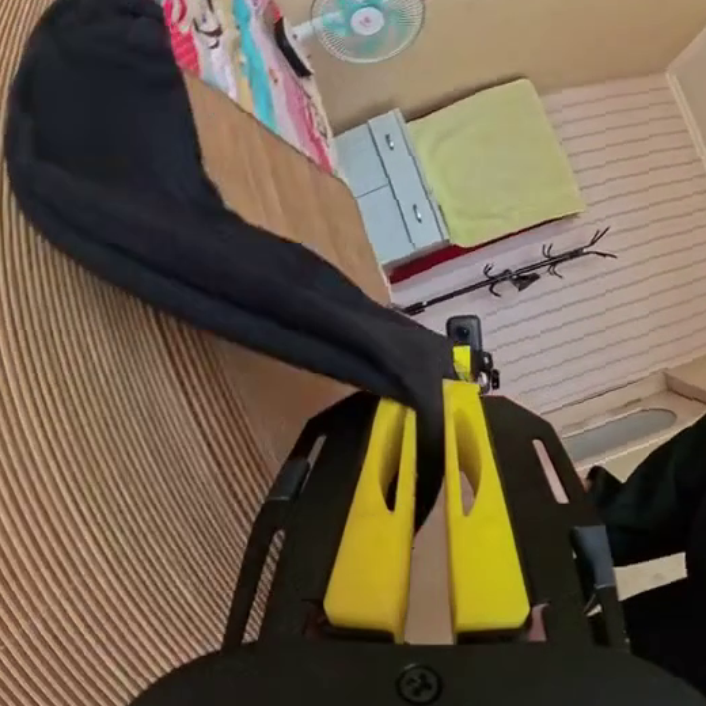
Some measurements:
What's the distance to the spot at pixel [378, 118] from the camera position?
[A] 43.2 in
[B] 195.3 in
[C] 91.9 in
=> [C]
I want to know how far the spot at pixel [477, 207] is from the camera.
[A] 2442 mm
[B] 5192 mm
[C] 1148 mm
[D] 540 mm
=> [A]
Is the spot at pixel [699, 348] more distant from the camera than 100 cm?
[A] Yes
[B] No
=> [A]
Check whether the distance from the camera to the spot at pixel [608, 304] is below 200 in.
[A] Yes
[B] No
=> [A]
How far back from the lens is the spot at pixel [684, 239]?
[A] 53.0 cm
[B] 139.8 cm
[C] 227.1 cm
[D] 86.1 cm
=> [C]
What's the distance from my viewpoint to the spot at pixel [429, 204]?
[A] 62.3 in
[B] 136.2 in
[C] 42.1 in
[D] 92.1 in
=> [D]
